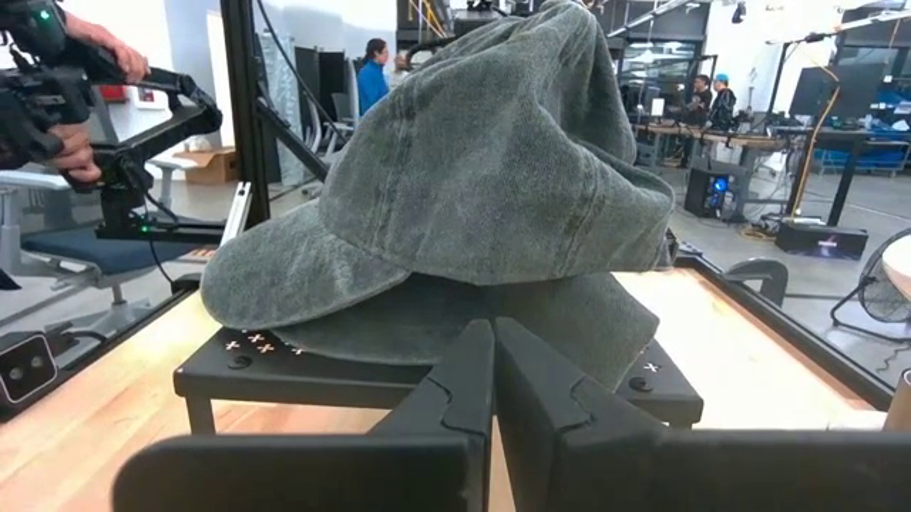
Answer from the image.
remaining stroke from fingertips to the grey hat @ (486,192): 5.9 cm
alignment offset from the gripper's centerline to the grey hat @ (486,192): 0.1 cm right, 2.2 cm up
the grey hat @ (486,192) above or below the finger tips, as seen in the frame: above
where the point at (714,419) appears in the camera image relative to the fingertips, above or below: below
